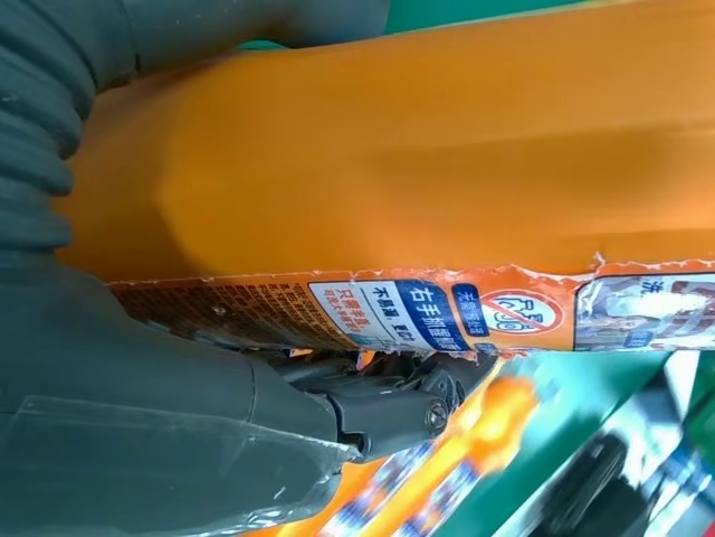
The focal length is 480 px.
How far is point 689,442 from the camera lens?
6.755 feet

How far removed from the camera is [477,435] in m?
0.410

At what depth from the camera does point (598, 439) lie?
28.47 inches

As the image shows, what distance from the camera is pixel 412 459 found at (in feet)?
1.179

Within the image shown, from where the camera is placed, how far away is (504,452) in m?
0.426

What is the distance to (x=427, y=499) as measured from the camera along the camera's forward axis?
401 mm

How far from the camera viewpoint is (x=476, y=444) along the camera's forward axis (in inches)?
16.21
